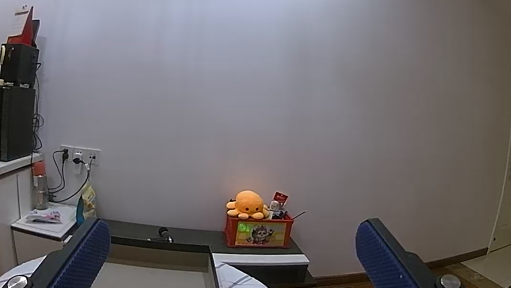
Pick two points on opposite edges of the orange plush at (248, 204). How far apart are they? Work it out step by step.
Physical size ≈ 19.6 cm
Edge pixels: (227, 204), (265, 205)
Size in pixels = √((265 − 227)² + (205 − 204)²) = 38 px
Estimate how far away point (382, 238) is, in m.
0.090
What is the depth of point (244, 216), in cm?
138.5
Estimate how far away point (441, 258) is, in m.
1.869
